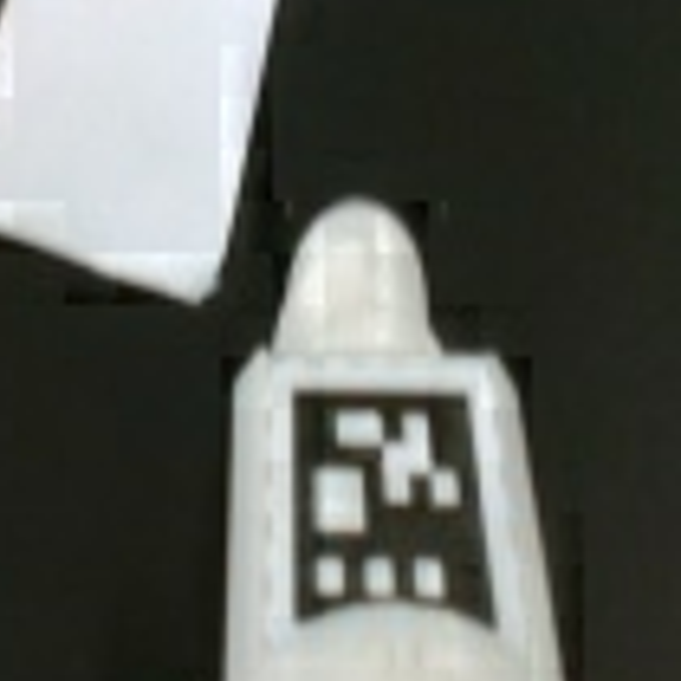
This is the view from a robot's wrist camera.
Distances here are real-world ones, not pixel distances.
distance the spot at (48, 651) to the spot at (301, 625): 2.2 inches
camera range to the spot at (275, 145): 6.9 inches
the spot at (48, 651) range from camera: 5.3 inches
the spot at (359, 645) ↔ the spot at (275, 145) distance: 3.6 inches
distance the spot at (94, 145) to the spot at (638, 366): 3.6 inches
